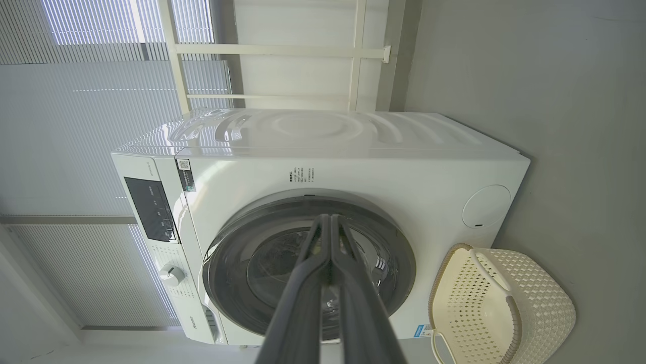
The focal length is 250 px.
Please give distance of the spot at 96,38 from the spot at 127,241. Measure in m. Round it. Just the number. 1.19
Seen from the camera, which is farther off, the spot at 127,241 or the spot at 416,73? spot at 127,241
how far away is the spot at 116,253 from the spot at 530,120
Measure in m. Round it. Just the number. 2.22
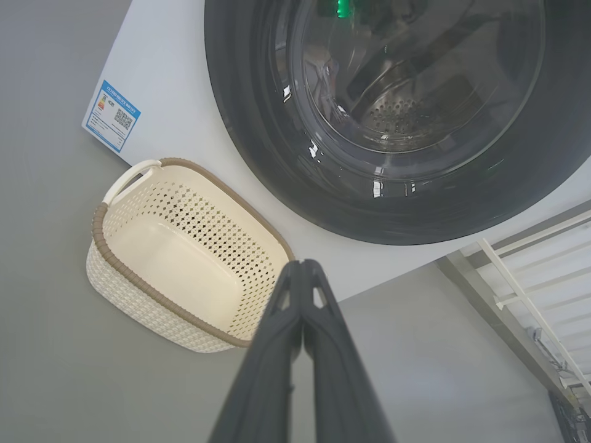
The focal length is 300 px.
Please give distance of the spot at 45,40 from the spot at 44,109. Measure in m. Round it. Just the number. 0.17
Seen from the camera, which is farther off, the spot at 44,109 or the spot at 324,63? spot at 44,109
how far away is the spot at 324,63 from the spot at 4,288
Measure in m. Round it. Just the number. 0.46
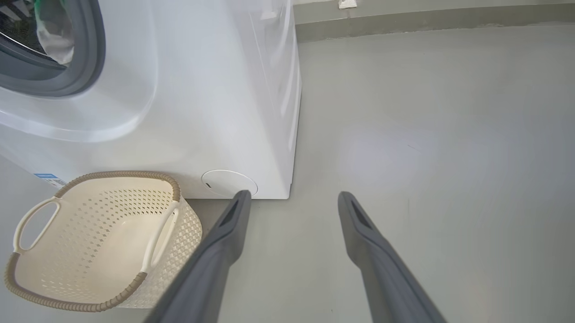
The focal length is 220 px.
Please give distance of the spot at 54,269 from the spot at 359,108. Measure in m. Round it. Just the number. 0.72
Seen from the camera, which is farther off, the spot at 440,236 or the spot at 477,67? spot at 477,67
how far away is the spot at 77,218 from the spot at 440,236
Measure in m. Round it. Just the number. 0.66
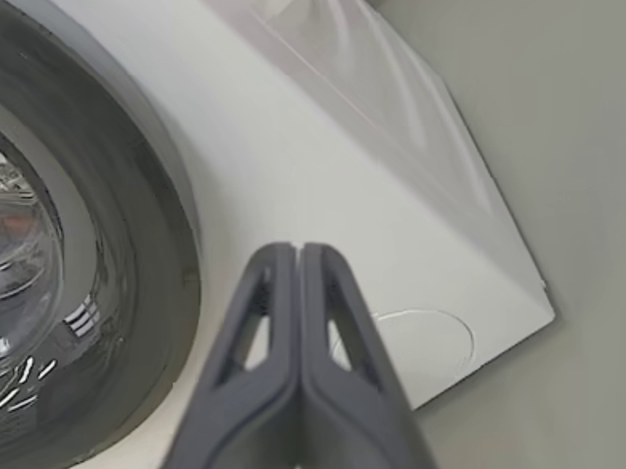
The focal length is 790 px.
Please give distance of the spot at 597,122 from the spot at 272,186. Measure in m. Round it. Just the number. 0.36
Seen from the camera, which is farther off, the spot at 501,106 or the spot at 268,116? spot at 501,106
how far away is the spot at 268,116 from the spot at 501,106
Measure in m. Round it. Just the number. 0.43
